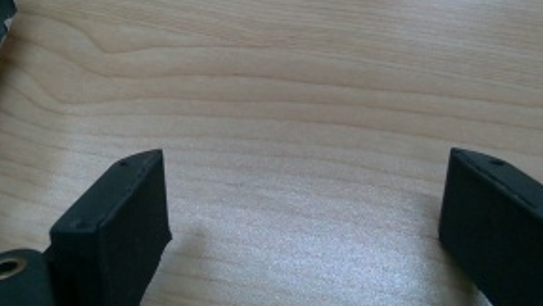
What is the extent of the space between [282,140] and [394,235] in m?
0.042

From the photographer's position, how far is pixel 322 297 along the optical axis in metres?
0.103

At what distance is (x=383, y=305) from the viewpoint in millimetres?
101

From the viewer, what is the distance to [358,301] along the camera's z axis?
10.2 cm

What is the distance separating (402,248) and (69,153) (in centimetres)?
10.4

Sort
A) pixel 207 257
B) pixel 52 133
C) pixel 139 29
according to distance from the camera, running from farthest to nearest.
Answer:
pixel 139 29, pixel 52 133, pixel 207 257

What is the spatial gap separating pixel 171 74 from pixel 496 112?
10.6 cm

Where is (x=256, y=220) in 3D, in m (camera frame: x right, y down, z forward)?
(-0.004, 0.019, 0.115)

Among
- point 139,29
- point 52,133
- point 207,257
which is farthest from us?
point 139,29

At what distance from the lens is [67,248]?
62mm

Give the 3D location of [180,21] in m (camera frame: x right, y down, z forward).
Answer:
(-0.035, -0.050, 0.157)

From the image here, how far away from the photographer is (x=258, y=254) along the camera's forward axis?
11.0cm

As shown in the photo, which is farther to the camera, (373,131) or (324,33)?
(324,33)

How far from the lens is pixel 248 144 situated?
0.416ft

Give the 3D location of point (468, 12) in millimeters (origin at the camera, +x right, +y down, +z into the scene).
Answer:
(70, -50, 146)

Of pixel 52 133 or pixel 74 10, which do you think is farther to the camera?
pixel 74 10

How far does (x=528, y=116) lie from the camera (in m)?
0.123

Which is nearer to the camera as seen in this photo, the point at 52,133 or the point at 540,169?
the point at 540,169

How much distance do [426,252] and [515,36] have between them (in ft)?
0.275

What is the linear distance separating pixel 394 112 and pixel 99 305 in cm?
9.8

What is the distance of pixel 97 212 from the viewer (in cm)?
6.6

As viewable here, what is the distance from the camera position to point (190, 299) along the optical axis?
0.105 m

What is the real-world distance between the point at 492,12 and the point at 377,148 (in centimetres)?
7.1
